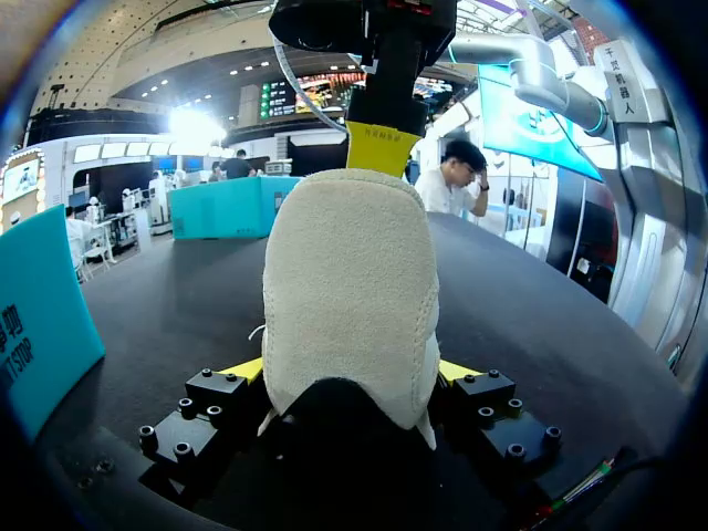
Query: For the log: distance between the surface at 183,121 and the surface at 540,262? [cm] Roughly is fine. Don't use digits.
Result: Seven hundred twenty-five centimetres.
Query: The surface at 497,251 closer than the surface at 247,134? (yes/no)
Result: Yes.
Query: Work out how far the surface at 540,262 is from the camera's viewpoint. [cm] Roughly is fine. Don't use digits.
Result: Forty centimetres.
